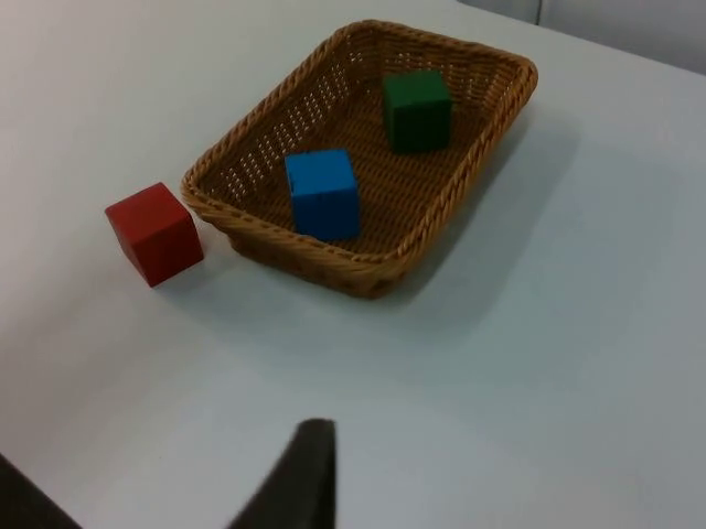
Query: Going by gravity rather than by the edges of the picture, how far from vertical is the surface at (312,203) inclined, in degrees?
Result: 2 degrees
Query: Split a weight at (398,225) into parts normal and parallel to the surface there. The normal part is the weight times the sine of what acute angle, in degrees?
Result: 89 degrees
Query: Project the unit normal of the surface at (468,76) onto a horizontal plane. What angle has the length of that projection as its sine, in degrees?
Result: 72 degrees
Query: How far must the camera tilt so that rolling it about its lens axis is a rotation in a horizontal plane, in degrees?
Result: 43 degrees
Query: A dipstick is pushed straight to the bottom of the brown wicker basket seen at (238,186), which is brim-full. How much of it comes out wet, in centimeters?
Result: 5.5 cm
